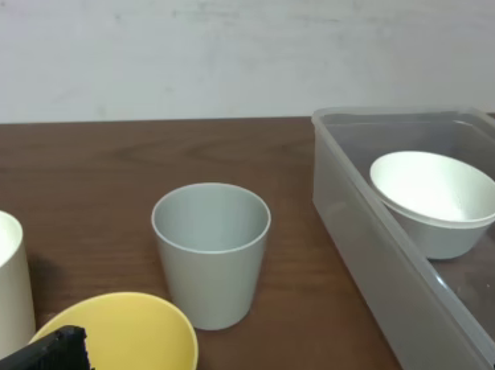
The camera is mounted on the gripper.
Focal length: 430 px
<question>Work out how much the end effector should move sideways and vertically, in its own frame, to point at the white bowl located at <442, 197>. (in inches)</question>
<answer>right 6.1 in, down 4.5 in</answer>
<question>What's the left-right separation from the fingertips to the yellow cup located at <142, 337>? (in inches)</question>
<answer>left 3.0 in</answer>
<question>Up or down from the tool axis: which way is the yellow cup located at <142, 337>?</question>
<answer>down</answer>
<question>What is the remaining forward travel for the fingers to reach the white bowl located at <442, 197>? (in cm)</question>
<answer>30.4 cm</answer>
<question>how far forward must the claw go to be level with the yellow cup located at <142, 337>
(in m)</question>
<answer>0.101 m</answer>
